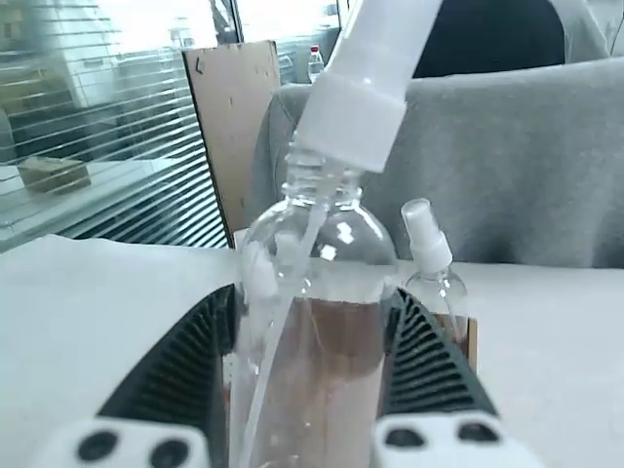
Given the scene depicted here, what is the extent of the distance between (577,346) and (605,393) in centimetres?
5.1

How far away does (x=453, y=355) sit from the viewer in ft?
0.32

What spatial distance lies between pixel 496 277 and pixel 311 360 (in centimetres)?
39.9

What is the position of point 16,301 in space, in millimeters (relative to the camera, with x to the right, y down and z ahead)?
(-380, 84, 550)

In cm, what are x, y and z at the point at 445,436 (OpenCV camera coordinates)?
(2.1, 3.4, 7.4)

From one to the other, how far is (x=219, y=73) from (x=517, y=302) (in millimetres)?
759

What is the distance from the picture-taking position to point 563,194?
16.65 inches

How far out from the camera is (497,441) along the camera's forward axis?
0.07 metres

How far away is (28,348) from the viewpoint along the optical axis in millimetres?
454

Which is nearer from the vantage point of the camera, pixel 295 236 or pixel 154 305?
pixel 295 236

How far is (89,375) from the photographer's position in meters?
0.40

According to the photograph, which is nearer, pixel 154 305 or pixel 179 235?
pixel 154 305

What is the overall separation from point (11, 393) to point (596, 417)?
1.559 ft

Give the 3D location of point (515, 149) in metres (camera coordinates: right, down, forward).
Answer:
(0.185, -0.080, 0.419)

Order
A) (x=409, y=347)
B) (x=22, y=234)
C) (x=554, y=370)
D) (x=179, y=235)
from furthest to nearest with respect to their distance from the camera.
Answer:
(x=179, y=235) → (x=22, y=234) → (x=554, y=370) → (x=409, y=347)

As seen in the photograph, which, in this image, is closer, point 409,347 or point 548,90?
point 409,347

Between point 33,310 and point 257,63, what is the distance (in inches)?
29.19

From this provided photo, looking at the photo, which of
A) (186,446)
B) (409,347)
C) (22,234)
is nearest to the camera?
(186,446)

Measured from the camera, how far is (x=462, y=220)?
46.5cm

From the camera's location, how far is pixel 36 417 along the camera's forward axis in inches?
14.29

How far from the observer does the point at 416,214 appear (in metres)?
0.24

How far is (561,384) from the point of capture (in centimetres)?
32.7

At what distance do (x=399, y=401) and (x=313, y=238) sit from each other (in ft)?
0.13
